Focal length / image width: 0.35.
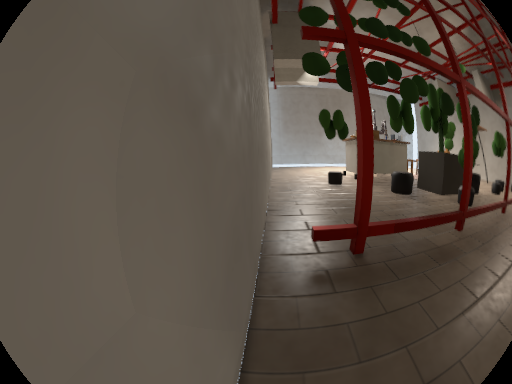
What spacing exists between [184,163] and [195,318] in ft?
0.498

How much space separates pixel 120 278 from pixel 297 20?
15.475 feet

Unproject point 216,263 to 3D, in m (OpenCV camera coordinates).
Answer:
(-0.053, 0.095, 0.220)

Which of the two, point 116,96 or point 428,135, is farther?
point 428,135

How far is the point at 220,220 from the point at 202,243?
2.76 inches

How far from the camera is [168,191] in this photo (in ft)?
0.402

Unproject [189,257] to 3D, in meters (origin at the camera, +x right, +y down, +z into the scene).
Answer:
(-0.061, 0.060, 0.149)

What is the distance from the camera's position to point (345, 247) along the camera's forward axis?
840mm

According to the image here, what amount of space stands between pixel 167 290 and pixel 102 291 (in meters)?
0.061

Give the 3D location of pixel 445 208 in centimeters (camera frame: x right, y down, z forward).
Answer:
(199.8, 17.4, 110.6)

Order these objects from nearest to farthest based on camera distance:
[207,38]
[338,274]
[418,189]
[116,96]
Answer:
[116,96]
[207,38]
[338,274]
[418,189]

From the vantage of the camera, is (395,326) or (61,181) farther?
(395,326)

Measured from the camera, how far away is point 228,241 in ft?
0.941

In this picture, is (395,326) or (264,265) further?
(264,265)

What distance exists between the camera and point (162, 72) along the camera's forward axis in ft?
0.327

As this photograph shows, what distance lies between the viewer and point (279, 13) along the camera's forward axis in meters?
2.571

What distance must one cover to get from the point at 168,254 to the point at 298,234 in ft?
3.355

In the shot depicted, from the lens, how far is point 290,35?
270.3 centimetres

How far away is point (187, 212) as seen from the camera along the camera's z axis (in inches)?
5.99

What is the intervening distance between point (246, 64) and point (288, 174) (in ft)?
13.146

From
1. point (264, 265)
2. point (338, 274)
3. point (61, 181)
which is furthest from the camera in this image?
point (264, 265)

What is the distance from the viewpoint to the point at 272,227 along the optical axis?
119.7 cm

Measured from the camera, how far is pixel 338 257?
0.760m
